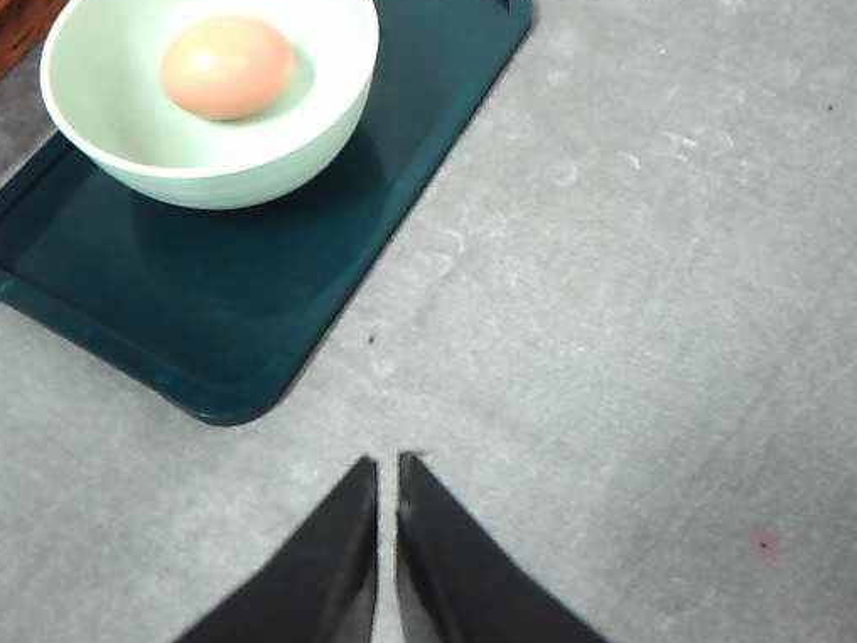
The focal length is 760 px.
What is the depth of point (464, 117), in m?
0.352
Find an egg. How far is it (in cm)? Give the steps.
Location: (226, 66)
Edge pixels: (169, 96), (285, 38)
Size in pixels = sqrt((285 - 169)**2 + (96 - 38)**2) = 130 px
Actual size ~ 5.8 cm
Distance from the camera = focal length * actual size / size in pixels = 760 * 5.8 / 130 = 33.9 cm
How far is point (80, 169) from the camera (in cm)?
35.1
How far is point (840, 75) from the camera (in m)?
0.361
